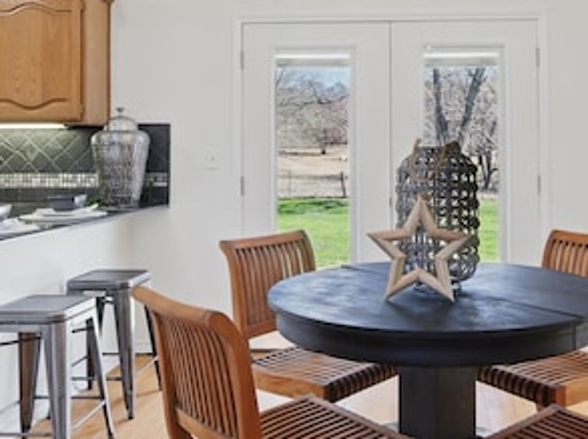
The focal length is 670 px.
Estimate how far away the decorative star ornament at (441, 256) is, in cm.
188.9
